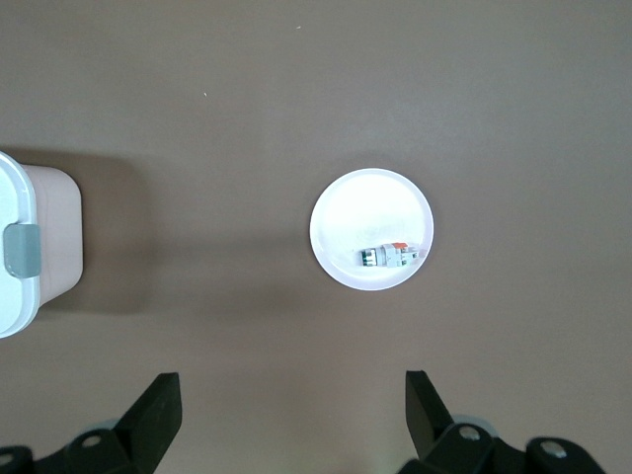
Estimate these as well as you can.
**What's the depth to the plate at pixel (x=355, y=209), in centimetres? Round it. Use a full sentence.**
Looking through the camera, the plate at pixel (x=355, y=209) is about 58 cm away.

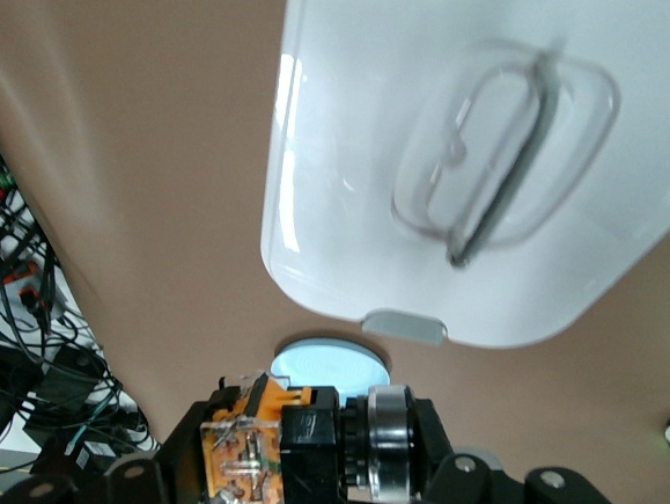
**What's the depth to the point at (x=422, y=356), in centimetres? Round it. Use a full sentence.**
Looking through the camera, the point at (x=422, y=356) is about 65 cm away.

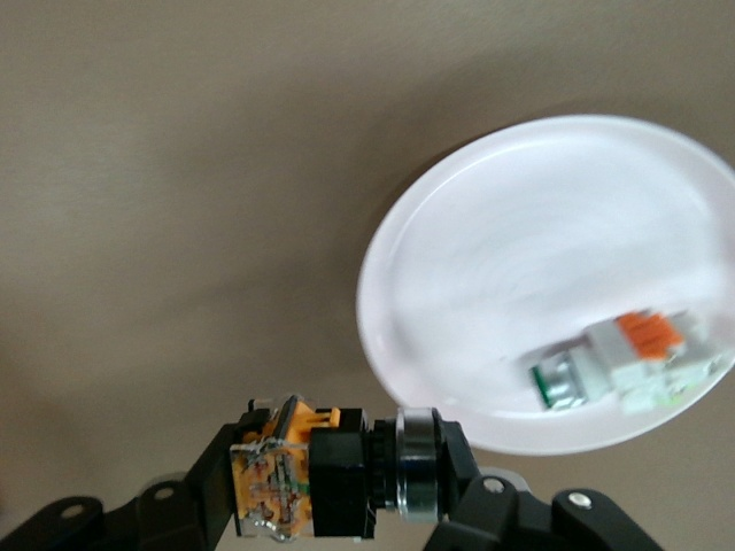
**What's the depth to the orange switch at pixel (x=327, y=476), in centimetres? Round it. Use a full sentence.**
Looking through the camera, the orange switch at pixel (x=327, y=476) is about 13 cm away.

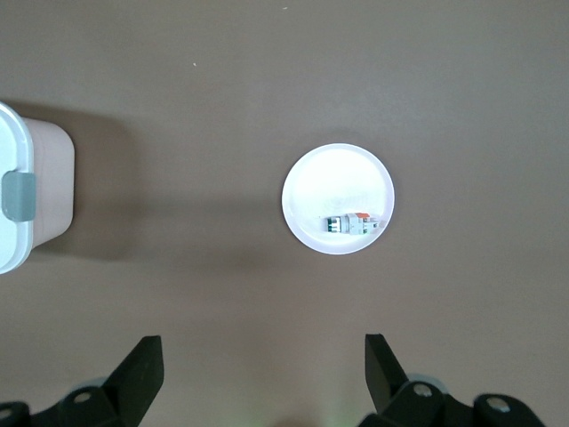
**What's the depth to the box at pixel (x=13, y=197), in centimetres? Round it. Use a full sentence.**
Looking through the camera, the box at pixel (x=13, y=197) is about 44 cm away.

